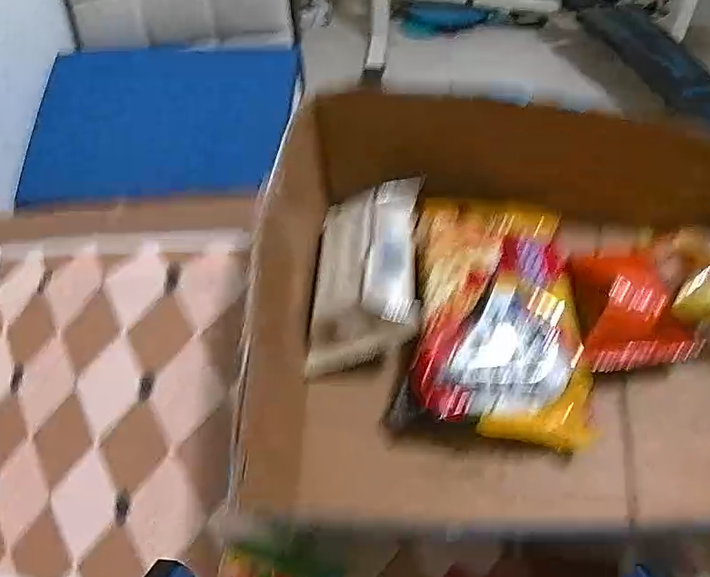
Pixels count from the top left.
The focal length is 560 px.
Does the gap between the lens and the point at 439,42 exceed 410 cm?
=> no
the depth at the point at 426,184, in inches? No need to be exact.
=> That's 15 in.
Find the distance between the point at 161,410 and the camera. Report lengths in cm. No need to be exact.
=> 35 cm, roughly.
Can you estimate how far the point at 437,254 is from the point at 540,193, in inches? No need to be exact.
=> Approximately 4 in.
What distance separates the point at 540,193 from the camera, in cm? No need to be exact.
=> About 38 cm.
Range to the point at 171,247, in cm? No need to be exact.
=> Estimated at 42 cm.
